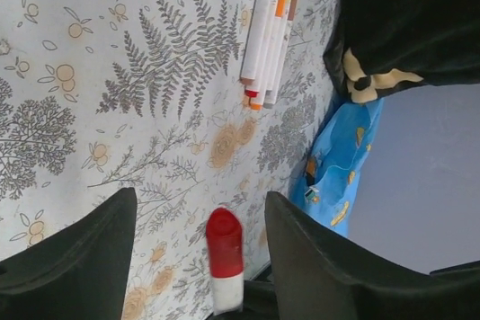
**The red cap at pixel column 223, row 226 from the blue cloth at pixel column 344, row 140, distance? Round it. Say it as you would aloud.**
Fifty-one centimetres.

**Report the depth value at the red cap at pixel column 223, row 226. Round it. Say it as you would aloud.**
Thirteen centimetres.

